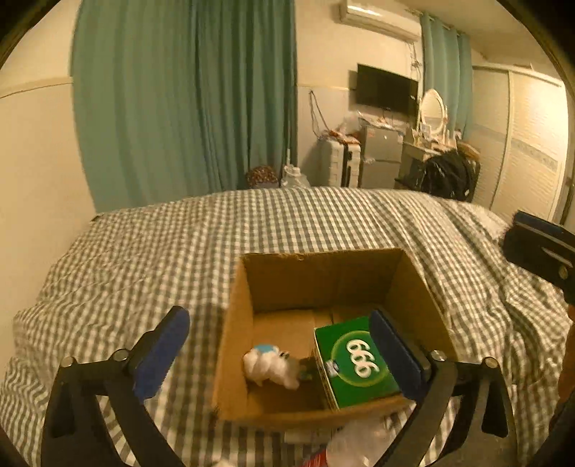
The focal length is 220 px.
[INFO] the cardboard box seen at [234, 323] depth estimate: 0.212 m.
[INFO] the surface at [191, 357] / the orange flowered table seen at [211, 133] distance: No orange flowered table in this image.
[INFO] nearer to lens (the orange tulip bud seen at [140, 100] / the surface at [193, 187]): Not in view.
